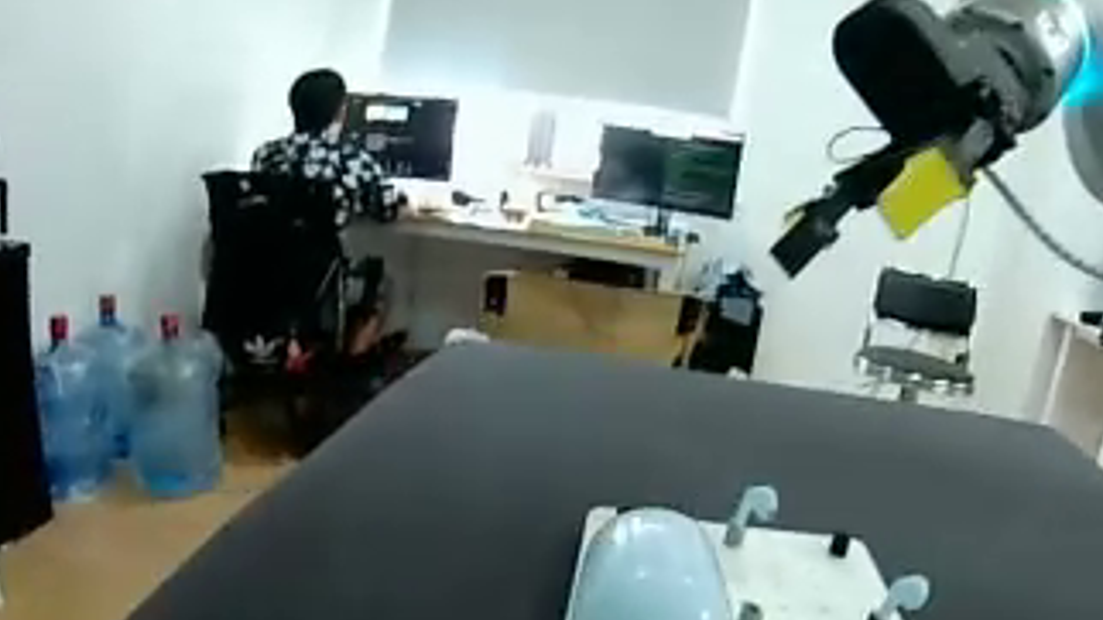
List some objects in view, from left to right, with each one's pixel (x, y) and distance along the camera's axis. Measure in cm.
- computer monitor: [409, 135], 258.0 cm
- black office chair: [943, 313], 205.7 cm

